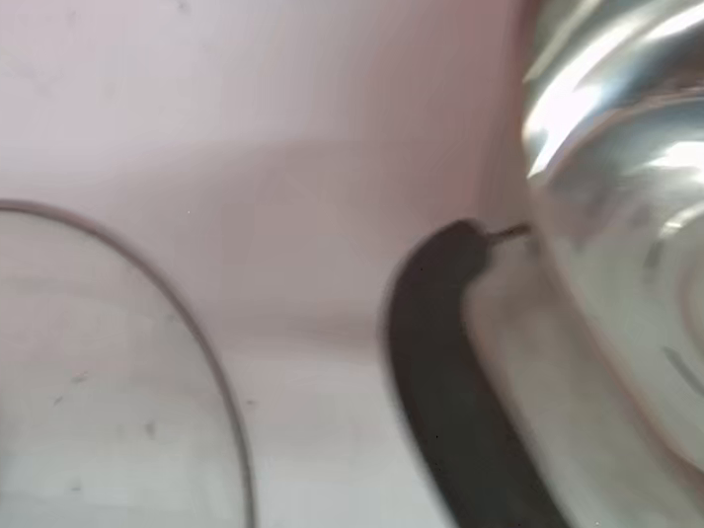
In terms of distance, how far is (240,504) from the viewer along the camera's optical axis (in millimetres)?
251

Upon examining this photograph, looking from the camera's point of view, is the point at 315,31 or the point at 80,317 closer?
the point at 80,317

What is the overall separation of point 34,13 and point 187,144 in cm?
11.7

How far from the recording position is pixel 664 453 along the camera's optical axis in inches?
6.12

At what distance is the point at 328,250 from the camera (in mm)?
289

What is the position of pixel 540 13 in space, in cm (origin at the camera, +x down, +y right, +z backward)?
(-6.8, 5.1, -20.6)

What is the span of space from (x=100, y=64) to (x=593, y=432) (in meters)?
0.258

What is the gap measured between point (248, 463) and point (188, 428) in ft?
0.083

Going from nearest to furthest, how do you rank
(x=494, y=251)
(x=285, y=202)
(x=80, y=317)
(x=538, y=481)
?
(x=538, y=481), (x=494, y=251), (x=80, y=317), (x=285, y=202)

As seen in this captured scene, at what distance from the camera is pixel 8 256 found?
0.270m

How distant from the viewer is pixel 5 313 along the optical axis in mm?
261

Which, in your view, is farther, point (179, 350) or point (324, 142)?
point (324, 142)

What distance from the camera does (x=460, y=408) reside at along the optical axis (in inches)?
5.71

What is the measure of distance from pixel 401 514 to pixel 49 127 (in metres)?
0.215

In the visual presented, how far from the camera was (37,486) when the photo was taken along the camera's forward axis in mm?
242

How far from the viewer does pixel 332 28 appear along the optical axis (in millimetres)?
328

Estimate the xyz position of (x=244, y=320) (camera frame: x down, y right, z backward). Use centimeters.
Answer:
(2.1, -4.5, -27.4)

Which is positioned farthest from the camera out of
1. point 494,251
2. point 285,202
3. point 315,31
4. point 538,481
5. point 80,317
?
point 315,31

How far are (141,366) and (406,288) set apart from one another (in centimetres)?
14.6

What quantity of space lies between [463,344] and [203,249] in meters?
0.157

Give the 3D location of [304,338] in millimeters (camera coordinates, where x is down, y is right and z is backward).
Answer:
(27, -21, -274)

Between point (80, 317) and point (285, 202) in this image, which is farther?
point (285, 202)

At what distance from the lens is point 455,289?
15.8cm
